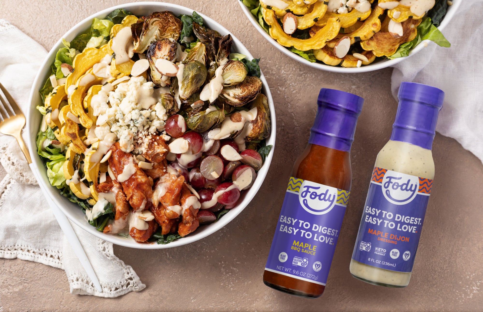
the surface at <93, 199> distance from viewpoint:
37 cm.
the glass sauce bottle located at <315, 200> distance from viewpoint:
39 cm.
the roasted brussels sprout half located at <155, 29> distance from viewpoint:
37 cm.
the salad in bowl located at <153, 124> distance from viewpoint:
36 cm.
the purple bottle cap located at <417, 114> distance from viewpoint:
39 cm.
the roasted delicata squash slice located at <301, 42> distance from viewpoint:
39 cm.
